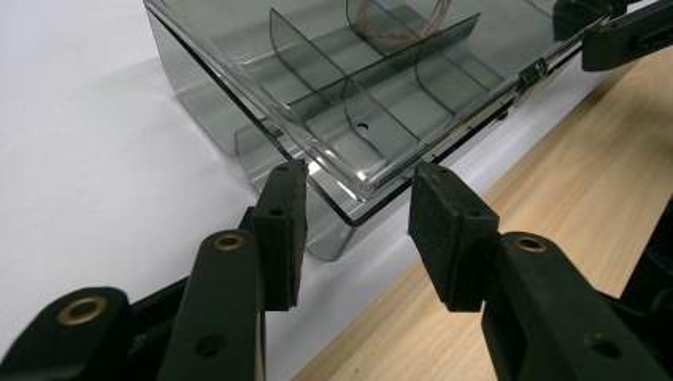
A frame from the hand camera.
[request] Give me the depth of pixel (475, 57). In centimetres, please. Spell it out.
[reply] twenty-three centimetres
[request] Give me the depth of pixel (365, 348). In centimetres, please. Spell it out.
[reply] fourteen centimetres
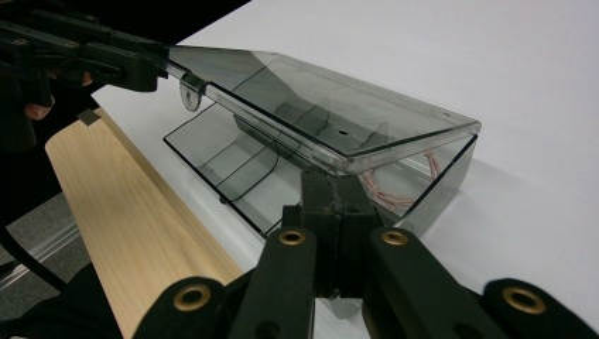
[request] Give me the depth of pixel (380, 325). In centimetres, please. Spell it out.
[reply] seven centimetres
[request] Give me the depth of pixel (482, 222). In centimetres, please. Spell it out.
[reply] eighteen centimetres
